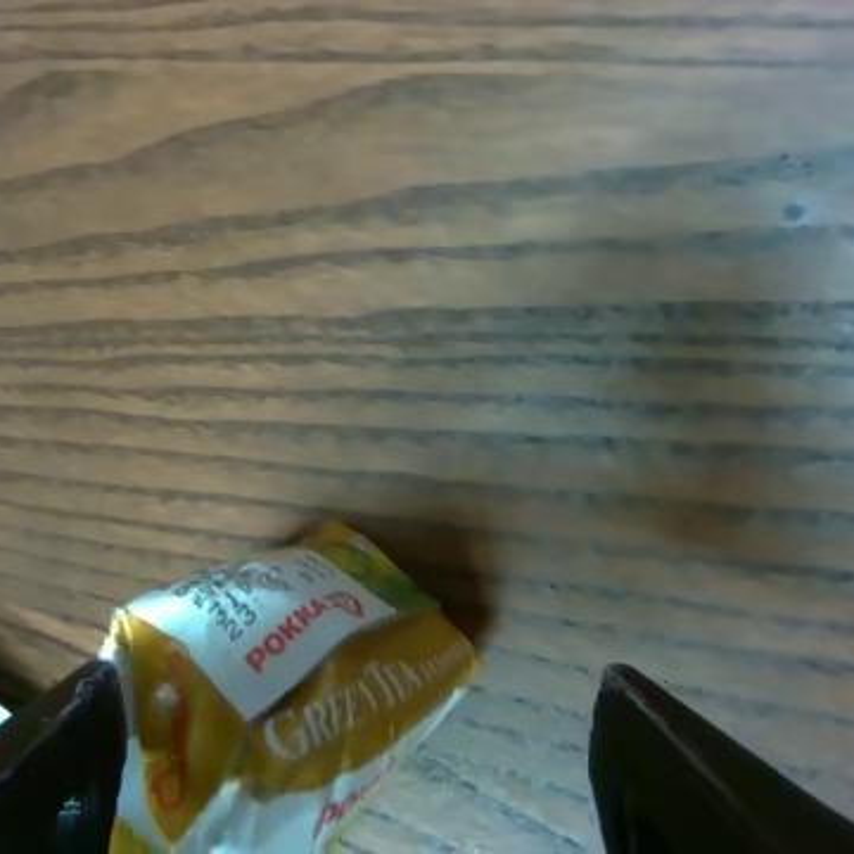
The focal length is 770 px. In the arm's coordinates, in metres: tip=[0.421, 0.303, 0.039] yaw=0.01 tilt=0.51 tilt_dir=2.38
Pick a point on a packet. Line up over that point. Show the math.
Packet: pixel (292, 691)
Where the gripper would land: (393, 660)
Offset right in the image ~ -0.007 m
Offset up in the image ~ 0.001 m
Image right, in the arm's axes = (cos(yaw), sin(yaw)) = (cos(0.01), sin(0.01)) = (1.000, 0.010)
Image up, in the arm's axes = (-sin(yaw), cos(yaw)) = (-0.010, 1.000)
Move = offset right * image right + offset up * image up = -0.007 * (1.000, 0.010) + 0.001 * (-0.010, 1.000) = (-0.007, 0.001) m
Goal = tip + move = (0.421, 0.303) + (-0.007, 0.001) = (0.414, 0.304) m
Length of the move = sqrt((-0.007)**2 + 0.001**2) = 0.007 m
Lined up to begin with (within 0.02 m)? 0.007 < 0.02, so yes
